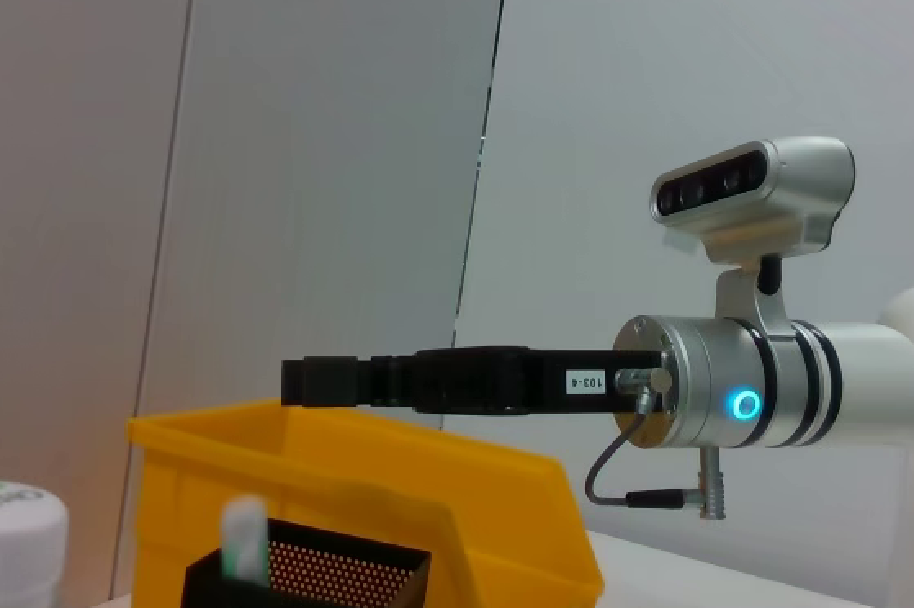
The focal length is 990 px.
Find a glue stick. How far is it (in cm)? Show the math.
Pixel: (242, 536)
Edge pixels: (221, 540), (268, 540)
Apparent size = 268 - 221 = 47 px
Physical size ≈ 1.7 cm
Depth = focal length × physical size / apparent size = 990 × 1.7 / 47 = 35.8 cm
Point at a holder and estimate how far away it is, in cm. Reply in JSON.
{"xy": [303, 607], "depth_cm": 33.5}
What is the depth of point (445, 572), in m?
0.431
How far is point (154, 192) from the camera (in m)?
0.572
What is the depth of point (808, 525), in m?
0.848
